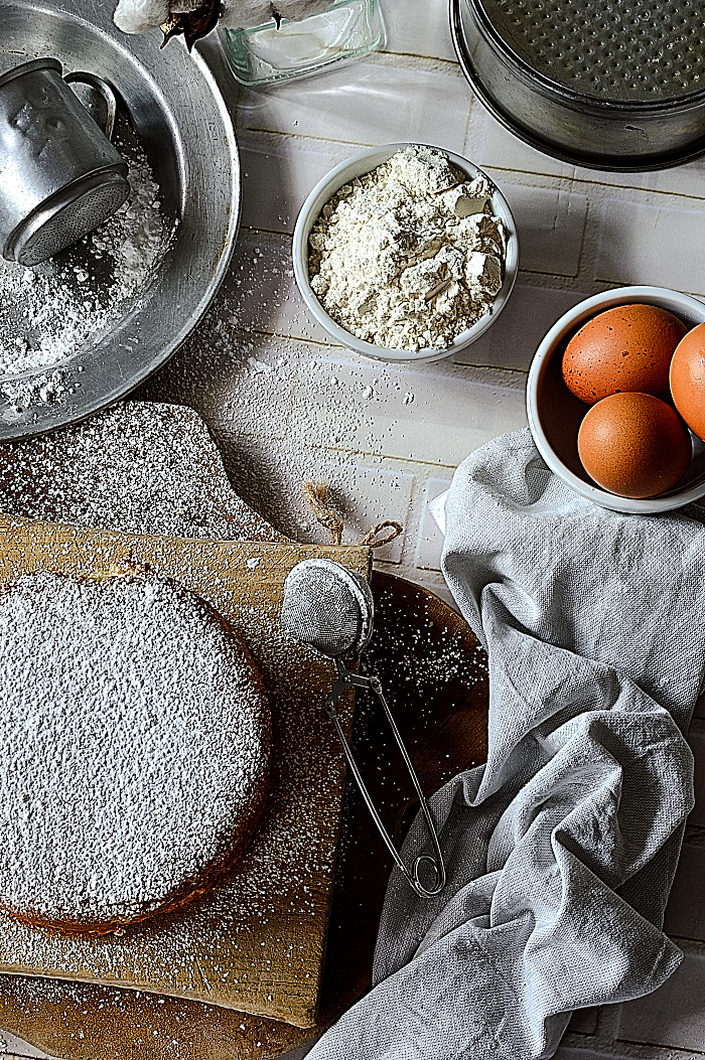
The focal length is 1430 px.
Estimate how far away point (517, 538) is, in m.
0.622
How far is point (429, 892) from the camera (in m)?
0.618
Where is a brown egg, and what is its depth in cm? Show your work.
Pixel: (622, 353)
Opposite edges: (564, 379), (684, 324)
Apparent size = √((684 - 564)² + (379 - 324)²) = 132 px
Physical size ≈ 5.5 cm
Depth = focal length · physical size / apparent size = 1430 · 5.5 / 132 = 59.6 cm
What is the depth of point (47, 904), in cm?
55.9
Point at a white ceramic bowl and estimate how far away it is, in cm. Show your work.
Pixel: (327, 194)
Opposite edges: (304, 202), (498, 313)
Apparent size = √((498 - 304)² + (313 - 202)²) = 224 px
Physical size ≈ 9.9 cm
Depth = focal length · physical size / apparent size = 1430 · 9.9 / 224 = 63.2 cm
